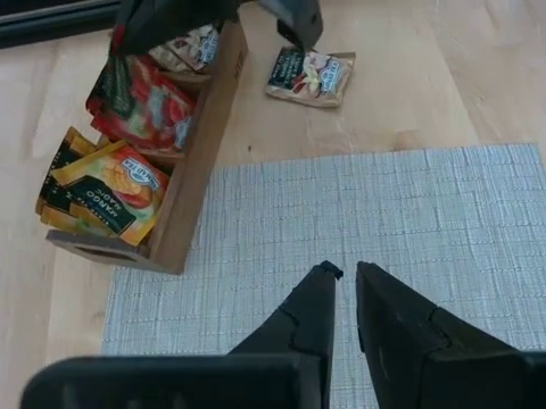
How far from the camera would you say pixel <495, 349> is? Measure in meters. 0.055 m
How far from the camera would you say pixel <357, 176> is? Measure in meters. 0.307 m
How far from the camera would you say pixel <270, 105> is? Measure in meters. 0.351 m
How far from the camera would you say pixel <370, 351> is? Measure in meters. 0.087 m
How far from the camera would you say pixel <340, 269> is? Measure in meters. 0.277 m
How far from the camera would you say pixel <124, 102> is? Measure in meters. 0.283 m
